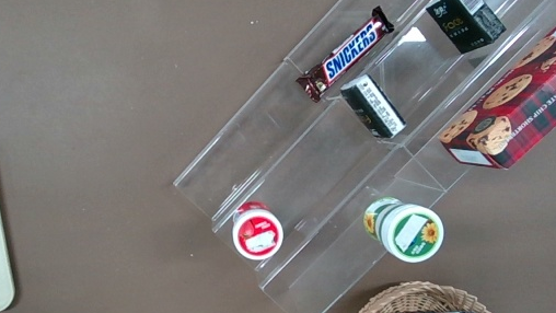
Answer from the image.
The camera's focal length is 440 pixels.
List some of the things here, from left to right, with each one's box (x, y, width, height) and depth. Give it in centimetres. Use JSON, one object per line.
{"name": "white red container", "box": [232, 201, 51, 59], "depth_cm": 43.6}
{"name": "chocolate candy bar", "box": [297, 7, 97, 95], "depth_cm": 49.4}
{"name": "small black box", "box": [340, 74, 66, 64], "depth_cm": 43.9}
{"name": "white green container", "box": [363, 197, 81, 66], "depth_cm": 38.6}

